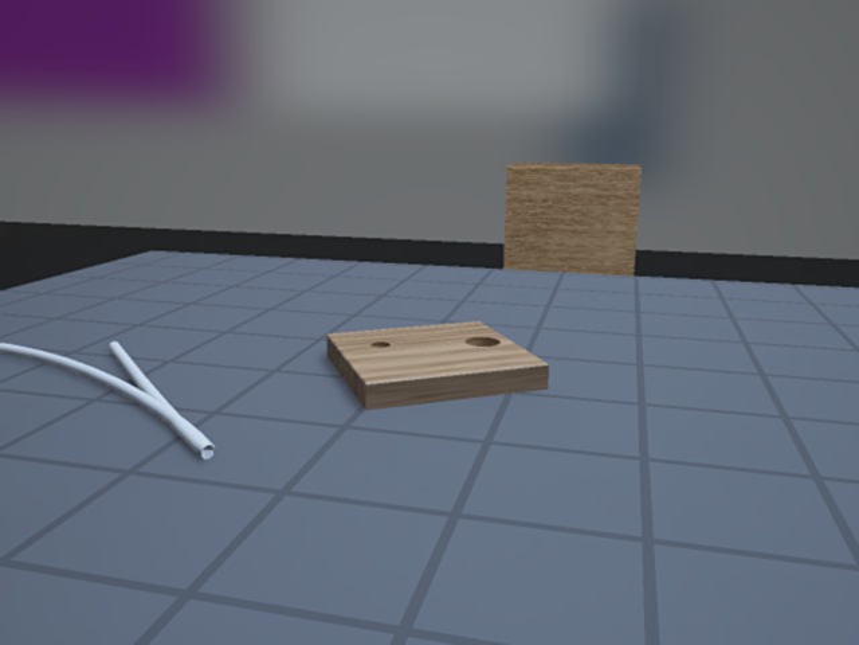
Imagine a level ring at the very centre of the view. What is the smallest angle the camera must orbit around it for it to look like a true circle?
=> About 75 deg
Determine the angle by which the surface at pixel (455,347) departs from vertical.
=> About 90 deg
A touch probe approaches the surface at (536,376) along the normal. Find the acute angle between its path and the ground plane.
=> About 0 deg
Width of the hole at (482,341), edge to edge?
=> About 1.6 cm
